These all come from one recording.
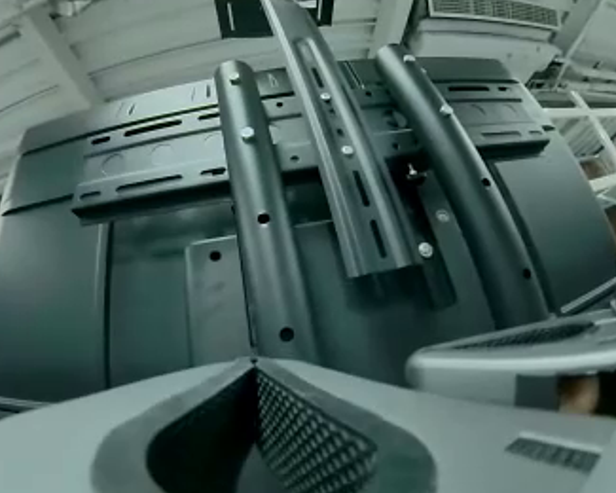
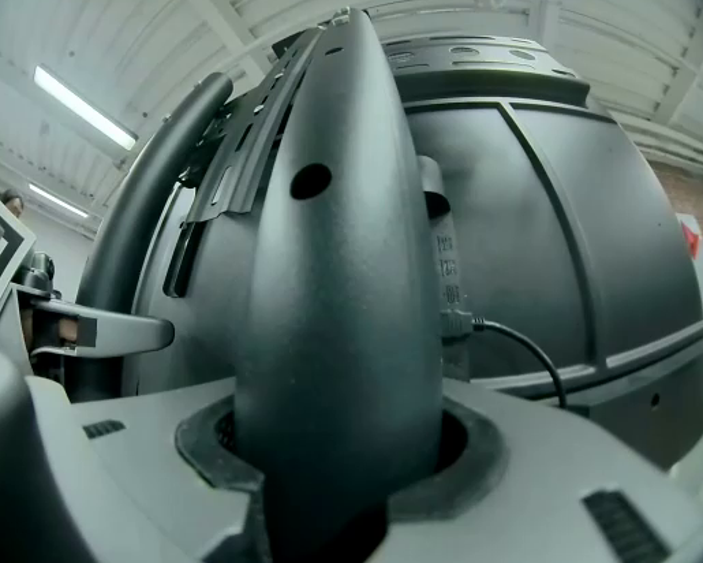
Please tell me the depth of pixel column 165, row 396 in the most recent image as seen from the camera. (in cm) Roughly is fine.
6cm
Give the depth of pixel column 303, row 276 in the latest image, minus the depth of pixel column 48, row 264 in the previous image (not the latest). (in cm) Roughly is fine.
-24cm
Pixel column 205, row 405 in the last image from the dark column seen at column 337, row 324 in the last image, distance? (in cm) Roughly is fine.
6cm
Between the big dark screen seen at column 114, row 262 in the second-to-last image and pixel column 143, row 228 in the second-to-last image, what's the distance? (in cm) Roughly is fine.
6cm
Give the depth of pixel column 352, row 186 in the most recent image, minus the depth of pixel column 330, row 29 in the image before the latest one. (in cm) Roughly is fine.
-145cm
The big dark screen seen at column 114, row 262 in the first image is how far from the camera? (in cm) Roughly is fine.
31cm
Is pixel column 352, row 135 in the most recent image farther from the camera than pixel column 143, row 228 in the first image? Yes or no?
No
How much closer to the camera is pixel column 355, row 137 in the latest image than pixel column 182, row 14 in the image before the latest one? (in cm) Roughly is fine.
110cm
